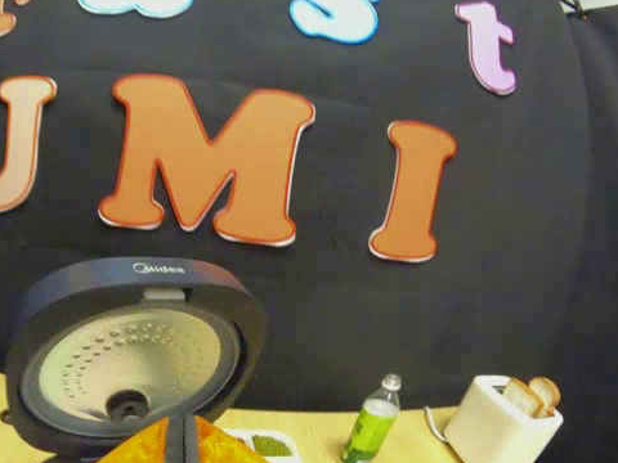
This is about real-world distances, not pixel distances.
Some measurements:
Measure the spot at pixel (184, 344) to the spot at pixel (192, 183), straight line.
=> 17.2 inches
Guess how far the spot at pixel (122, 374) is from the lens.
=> 12.4 inches
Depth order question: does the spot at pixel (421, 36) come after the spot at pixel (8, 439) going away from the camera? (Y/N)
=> Y
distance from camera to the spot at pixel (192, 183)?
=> 27.7 inches
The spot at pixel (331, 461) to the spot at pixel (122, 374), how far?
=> 19.6 inches
